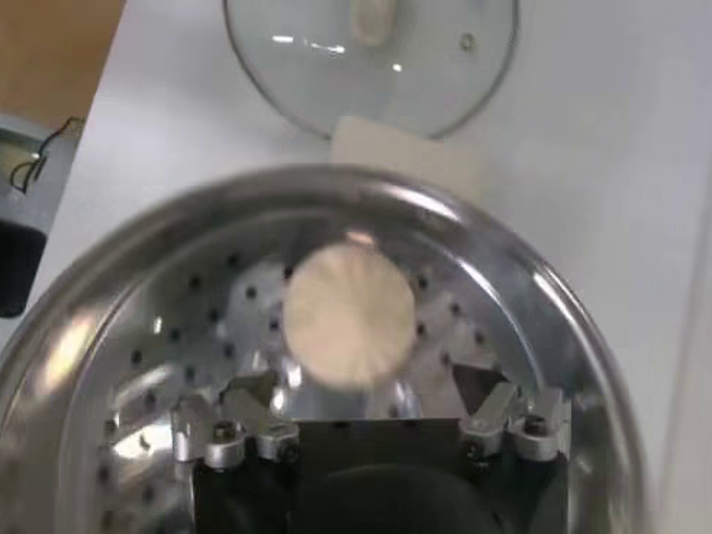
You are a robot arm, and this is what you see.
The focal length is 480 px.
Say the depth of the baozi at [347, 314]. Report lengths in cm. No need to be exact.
26 cm
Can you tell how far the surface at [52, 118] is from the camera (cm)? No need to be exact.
115 cm
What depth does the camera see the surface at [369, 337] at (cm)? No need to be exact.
26 cm
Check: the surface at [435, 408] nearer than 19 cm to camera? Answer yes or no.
no
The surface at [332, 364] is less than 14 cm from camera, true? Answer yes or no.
no
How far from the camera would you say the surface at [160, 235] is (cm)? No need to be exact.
26 cm
